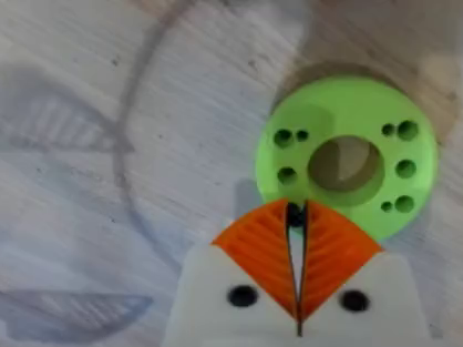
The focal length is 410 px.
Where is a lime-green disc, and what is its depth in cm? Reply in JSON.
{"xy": [346, 105], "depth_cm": 18.4}
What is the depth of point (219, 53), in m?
0.195
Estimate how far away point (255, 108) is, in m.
0.205
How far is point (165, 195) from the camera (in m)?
0.226
